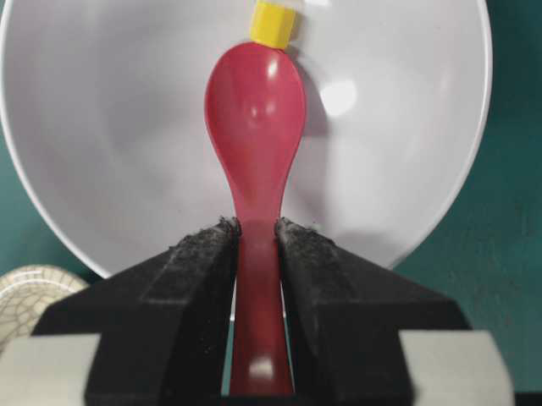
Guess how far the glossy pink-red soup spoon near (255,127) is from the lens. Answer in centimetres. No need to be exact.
19 cm

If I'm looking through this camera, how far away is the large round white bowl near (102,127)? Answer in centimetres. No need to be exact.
21 cm

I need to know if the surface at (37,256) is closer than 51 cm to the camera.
yes

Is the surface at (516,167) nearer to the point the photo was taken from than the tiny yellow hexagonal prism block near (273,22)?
no

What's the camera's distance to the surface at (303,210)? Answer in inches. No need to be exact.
8 in

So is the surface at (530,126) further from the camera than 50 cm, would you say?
no

